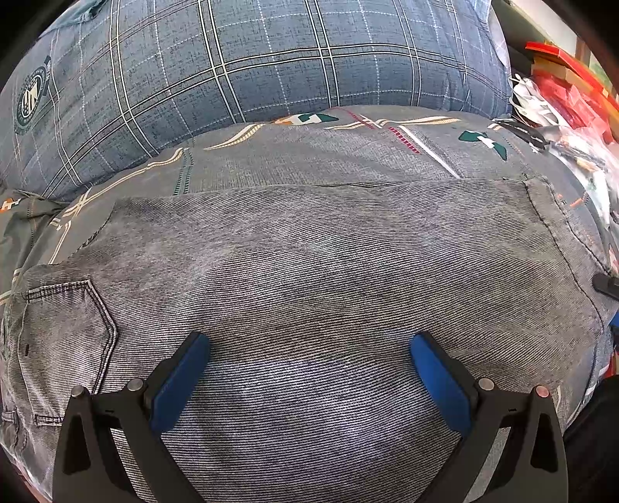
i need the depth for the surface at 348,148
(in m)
Approx. 0.184m

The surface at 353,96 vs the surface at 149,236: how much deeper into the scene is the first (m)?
Approx. 0.160m

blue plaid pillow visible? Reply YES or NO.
YES

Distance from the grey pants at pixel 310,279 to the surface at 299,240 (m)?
Approx. 0.023m

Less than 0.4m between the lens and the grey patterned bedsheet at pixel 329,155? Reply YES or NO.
YES

